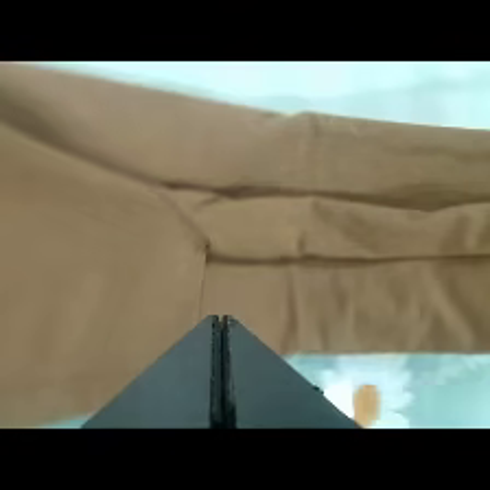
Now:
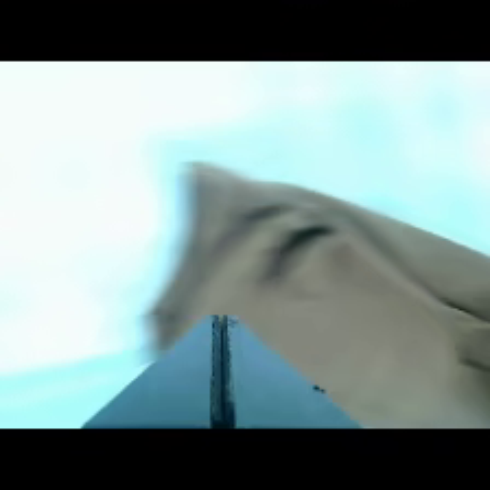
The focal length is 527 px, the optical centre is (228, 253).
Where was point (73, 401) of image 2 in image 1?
out of view
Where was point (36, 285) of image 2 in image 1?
out of view
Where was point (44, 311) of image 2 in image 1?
out of view
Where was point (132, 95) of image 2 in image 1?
out of view
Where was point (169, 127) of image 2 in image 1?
out of view
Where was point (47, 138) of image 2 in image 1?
out of view
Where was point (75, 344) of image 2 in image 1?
out of view
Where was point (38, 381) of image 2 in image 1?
out of view
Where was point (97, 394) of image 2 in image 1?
out of view
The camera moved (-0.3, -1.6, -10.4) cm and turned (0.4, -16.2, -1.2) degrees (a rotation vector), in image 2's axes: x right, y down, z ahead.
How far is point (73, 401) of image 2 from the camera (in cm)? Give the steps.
In image 1: out of view, so can't triangulate
Depth ≈ 37.3 cm
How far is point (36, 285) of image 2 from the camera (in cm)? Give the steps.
In image 1: out of view, so can't triangulate
Depth ≈ 36.0 cm
